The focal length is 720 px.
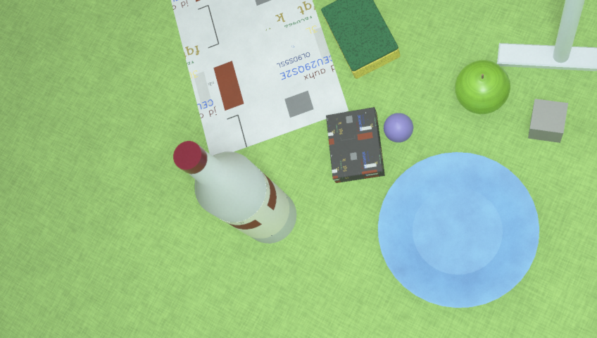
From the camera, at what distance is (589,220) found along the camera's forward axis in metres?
0.898

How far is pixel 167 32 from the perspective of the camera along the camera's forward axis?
1118 mm

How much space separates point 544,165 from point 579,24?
0.202 m

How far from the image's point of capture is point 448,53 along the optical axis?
100.0 cm

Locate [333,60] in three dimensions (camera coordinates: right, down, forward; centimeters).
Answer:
(5.0, -15.6, 103.9)

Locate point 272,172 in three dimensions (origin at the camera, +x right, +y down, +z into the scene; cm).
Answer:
(-3.6, 0.4, 101.5)

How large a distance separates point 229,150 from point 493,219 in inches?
14.87

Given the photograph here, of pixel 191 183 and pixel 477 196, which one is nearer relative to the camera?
pixel 477 196

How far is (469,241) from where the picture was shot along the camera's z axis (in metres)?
0.922

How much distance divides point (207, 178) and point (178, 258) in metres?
0.298

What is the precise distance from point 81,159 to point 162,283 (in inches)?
9.40

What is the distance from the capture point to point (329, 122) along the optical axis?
98.8 centimetres

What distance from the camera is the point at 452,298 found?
2.937 ft

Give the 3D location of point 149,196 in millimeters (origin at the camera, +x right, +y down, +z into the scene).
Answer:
(-217, 39, 1051)

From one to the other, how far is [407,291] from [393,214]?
100 millimetres

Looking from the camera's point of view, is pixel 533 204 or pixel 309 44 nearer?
pixel 533 204

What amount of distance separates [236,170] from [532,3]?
0.492m

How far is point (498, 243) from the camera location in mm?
913

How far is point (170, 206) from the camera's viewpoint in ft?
3.409

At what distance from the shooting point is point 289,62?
1.054 m
